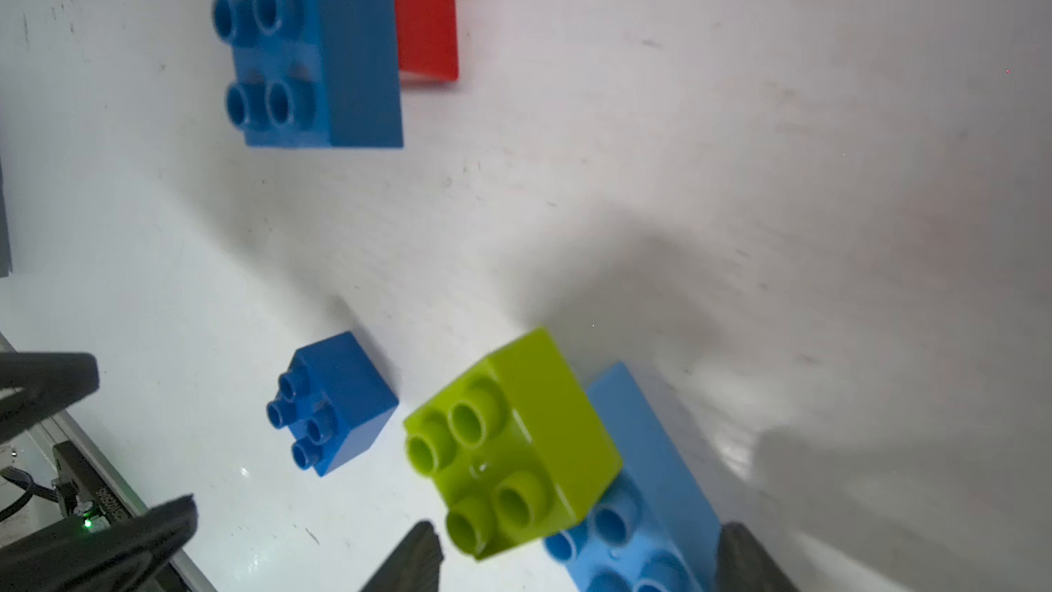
Along the camera's viewing axis, the lime green studded plastic brick at (512, 447) is 0.086 m out.
Taking depth into account, the light blue brick at (638, 555) and the lime green studded plastic brick at (512, 447) are 0.035 m apart.
To grasp the lime green studded plastic brick at (512, 447), the gripper must open about 0.035 m.
